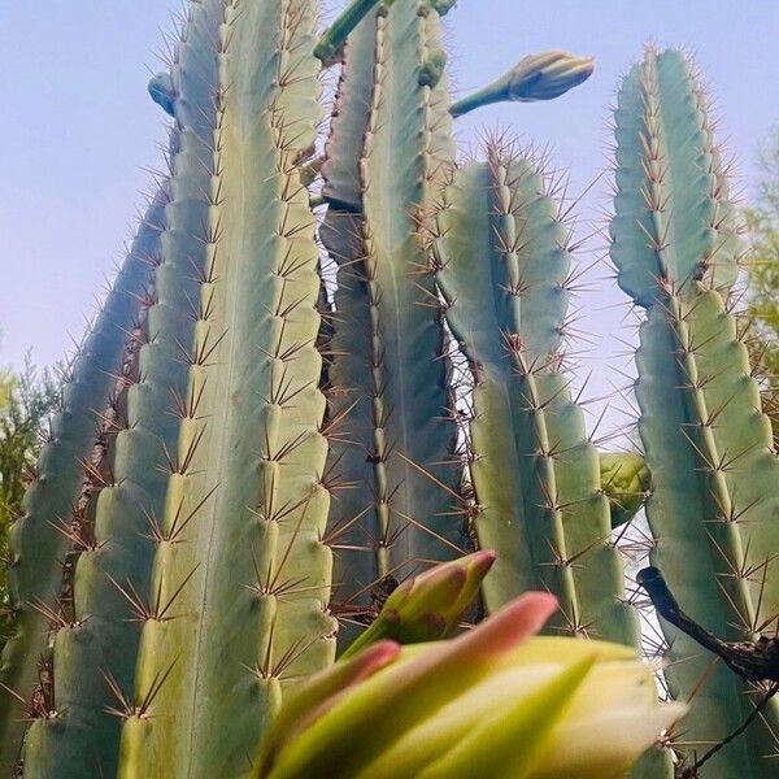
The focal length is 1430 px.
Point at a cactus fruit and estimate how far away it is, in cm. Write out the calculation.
Location: (625, 483)
Edge pixels: (623, 452), (626, 522)
Size in the image = √((626 − 623)² + (522 − 452)²) = 70 px
True size ≈ 6.0 cm
Distance from the camera = focal length × true size ÷ size in the image = 1430 × 6.0 ÷ 70 = 122.6 cm
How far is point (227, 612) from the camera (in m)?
0.955
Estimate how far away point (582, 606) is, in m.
1.070
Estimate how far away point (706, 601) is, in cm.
110.7
